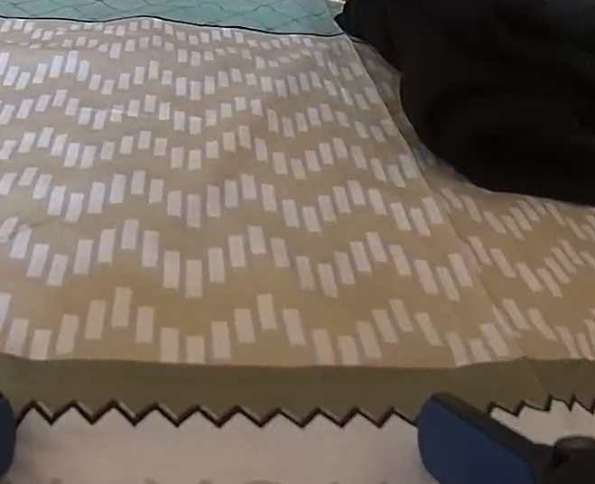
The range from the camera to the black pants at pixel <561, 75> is 26.1 cm.
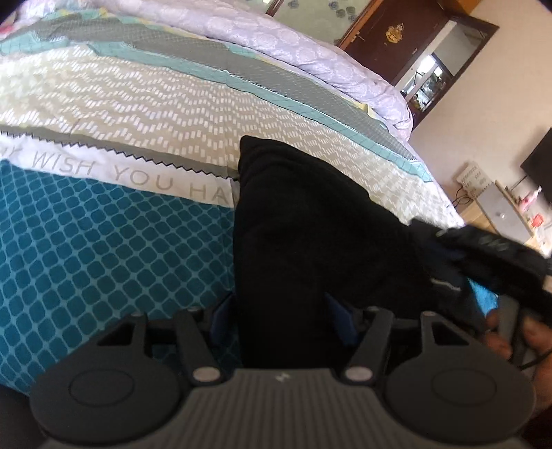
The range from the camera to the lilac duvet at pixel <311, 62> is 87.5 cm.
